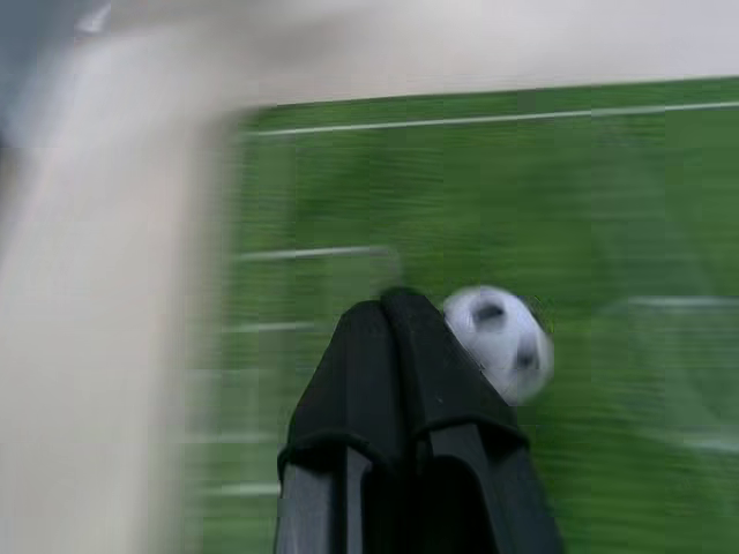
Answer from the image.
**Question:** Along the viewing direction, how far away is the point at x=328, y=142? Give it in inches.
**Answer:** Maybe 6.1 in.

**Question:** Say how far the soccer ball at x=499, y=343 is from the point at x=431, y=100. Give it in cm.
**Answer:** Around 10.7 cm, point to point.

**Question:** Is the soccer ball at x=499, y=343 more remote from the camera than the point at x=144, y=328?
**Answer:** no

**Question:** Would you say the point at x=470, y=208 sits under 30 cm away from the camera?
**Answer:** yes

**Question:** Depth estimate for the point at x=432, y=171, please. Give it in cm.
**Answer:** 14.8 cm, roughly.

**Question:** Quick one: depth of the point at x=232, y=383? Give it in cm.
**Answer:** The depth is 11.4 cm.

